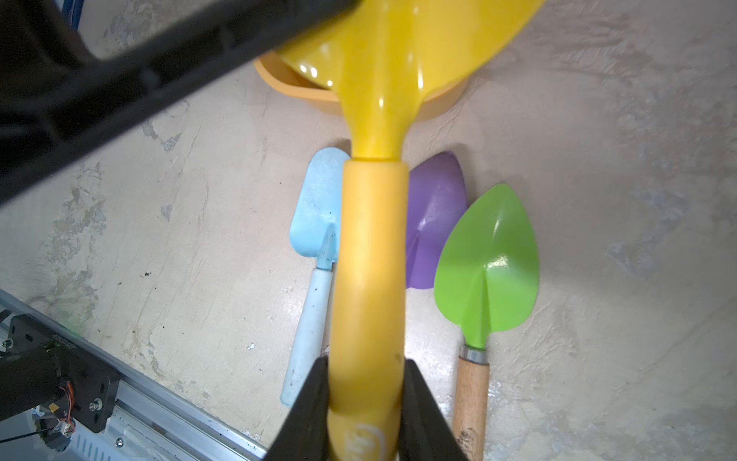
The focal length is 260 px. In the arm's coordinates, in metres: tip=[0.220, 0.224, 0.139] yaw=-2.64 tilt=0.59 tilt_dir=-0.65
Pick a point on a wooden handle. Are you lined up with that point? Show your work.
Wooden handle: at (472, 383)
Where the gripper would land: (405, 302)
Error right in the picture ~ 0.050 m
Error up in the picture ~ -0.046 m
Picture right, in the arm's axes = (cos(yaw), sin(yaw)) = (cos(-2.64), sin(-2.64)) = (-0.877, -0.481)
Picture up, in the arm's axes = (-sin(yaw), cos(yaw)) = (0.481, -0.877)
Move = error right * picture right + error up * picture up = 0.050 * (-0.877, -0.481) + (-0.046) * (0.481, -0.877) = (-0.066, 0.016) m
New position = tip + move = (0.220, 0.224) + (-0.066, 0.016) = (0.154, 0.240) m
Distance to move = sqrt((-0.066)**2 + 0.016**2) = 0.068 m
Lined up (within 0.02 m)? 0.068 >= 0.02, so no
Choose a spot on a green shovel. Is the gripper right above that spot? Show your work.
Green shovel: at (487, 276)
Where the gripper would land: (405, 302)
Error right in the picture ~ 0.064 m
Error up in the picture ~ 0.024 m
Picture right, in the arm's axes = (cos(yaw), sin(yaw)) = (cos(-2.64), sin(-2.64)) = (-0.877, -0.481)
Picture up, in the arm's axes = (-sin(yaw), cos(yaw)) = (0.481, -0.877)
Move = error right * picture right + error up * picture up = 0.064 * (-0.877, -0.481) + 0.024 * (0.481, -0.877) = (-0.045, -0.052) m
New position = tip + move = (0.220, 0.224) + (-0.045, -0.052) = (0.175, 0.172) m
Distance to move = sqrt((-0.045)**2 + (-0.052)**2) = 0.069 m
Lined up (within 0.02 m)? 0.069 >= 0.02, so no
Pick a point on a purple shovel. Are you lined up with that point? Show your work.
Purple shovel: at (438, 204)
Where the gripper would land: (405, 302)
Error right in the picture ~ 0.028 m
Error up in the picture ~ 0.076 m
Picture right, in the arm's axes = (cos(yaw), sin(yaw)) = (cos(-2.64), sin(-2.64)) = (-0.877, -0.481)
Picture up, in the arm's axes = (-sin(yaw), cos(yaw)) = (0.481, -0.877)
Move = error right * picture right + error up * picture up = 0.028 * (-0.877, -0.481) + 0.076 * (0.481, -0.877) = (0.012, -0.080) m
New position = tip + move = (0.220, 0.224) + (0.012, -0.080) = (0.232, 0.144) m
Distance to move = sqrt(0.012**2 + (-0.080)**2) = 0.081 m
Lined up (within 0.02 m)? 0.081 >= 0.02, so no
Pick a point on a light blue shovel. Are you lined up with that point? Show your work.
Light blue shovel: at (316, 221)
Where the gripper would land: (405, 302)
Error right in the picture ~ -0.079 m
Error up in the picture ~ 0.065 m
Picture right, in the arm's axes = (cos(yaw), sin(yaw)) = (cos(-2.64), sin(-2.64)) = (-0.877, -0.481)
Picture up, in the arm's axes = (-sin(yaw), cos(yaw)) = (0.481, -0.877)
Move = error right * picture right + error up * picture up = -0.079 * (-0.877, -0.481) + 0.065 * (0.481, -0.877) = (0.101, -0.019) m
New position = tip + move = (0.220, 0.224) + (0.101, -0.019) = (0.321, 0.205) m
Distance to move = sqrt(0.101**2 + (-0.019)**2) = 0.103 m
Lined up (within 0.02 m)? 0.103 >= 0.02, so no
